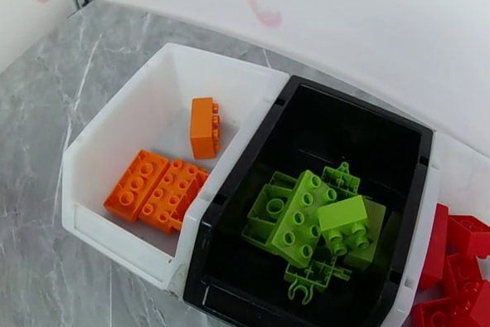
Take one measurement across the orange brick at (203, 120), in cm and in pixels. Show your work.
Real span ≈ 5.6 cm
Opposite edges: (203, 98), (205, 158)
Apparent span = √((205 − 203)² + (158 − 98)²) = 60 px
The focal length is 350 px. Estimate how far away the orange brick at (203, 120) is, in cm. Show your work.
Depth = focal length × real span / apparent span = 350 × 5.6 / 60 = 32.7 cm
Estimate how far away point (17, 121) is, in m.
0.376
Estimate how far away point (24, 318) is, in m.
0.255
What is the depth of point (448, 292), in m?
0.220
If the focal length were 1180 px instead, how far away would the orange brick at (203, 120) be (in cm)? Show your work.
Depth = focal length × real span / apparent span = 1180 × 5.6 / 60 = 110.1 cm
